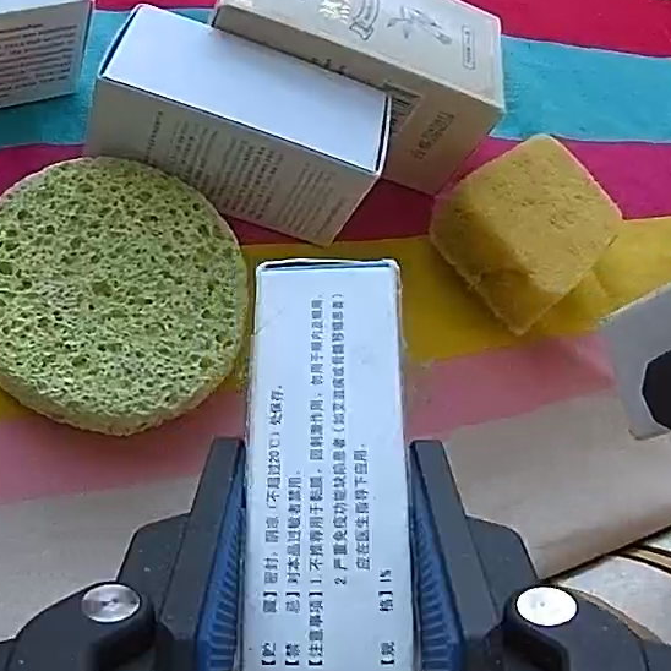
**After a quarter turn to the left, which edge would the round green sponge located at <105, 274> be closer to, the top or bottom?**
Bottom.

**If some code reports x(the round green sponge located at <105, 274>) < x(the yellow sponge located at <528, 225>) for this photo, which way across the image, right or left, does its x-axis run?**
Right.

**Would the yellow sponge located at <528, 225> have to move rightward in the picture to reach its centre?**
No.

